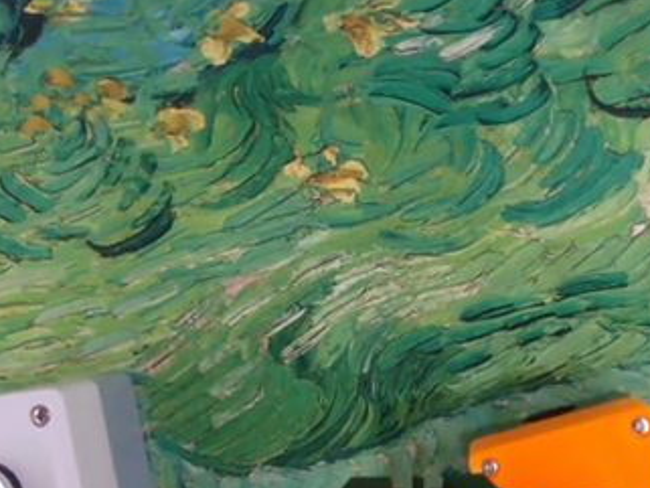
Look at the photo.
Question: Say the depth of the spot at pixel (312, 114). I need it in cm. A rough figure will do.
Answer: Depth: 42 cm.

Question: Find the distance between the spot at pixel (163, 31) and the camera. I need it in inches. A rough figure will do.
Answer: Roughly 17 in from the viewpoint.

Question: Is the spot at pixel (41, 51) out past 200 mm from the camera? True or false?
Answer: True

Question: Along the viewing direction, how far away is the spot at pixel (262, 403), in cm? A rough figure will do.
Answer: Roughly 42 cm.

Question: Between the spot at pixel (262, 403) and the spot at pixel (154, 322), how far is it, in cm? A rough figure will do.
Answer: About 6 cm, straight-line.

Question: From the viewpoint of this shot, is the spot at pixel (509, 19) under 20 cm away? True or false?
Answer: False

